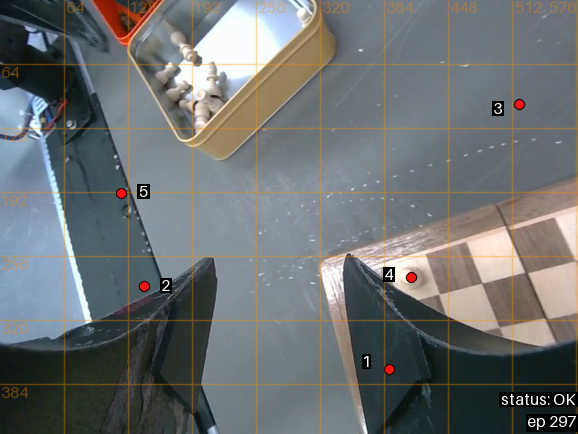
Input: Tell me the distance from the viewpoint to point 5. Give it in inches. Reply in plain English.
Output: The camera is 18.0 inches from point 5.
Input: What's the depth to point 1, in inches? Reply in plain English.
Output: Depth: 3.4 inches.
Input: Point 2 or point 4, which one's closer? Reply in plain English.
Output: Point 4 is closer to the camera.
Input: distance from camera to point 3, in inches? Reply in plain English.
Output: 11.0 inches.
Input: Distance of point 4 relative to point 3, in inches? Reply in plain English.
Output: Close to 6.4 inches.
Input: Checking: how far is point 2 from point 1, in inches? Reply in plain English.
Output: Best guess: 15.0 inches.
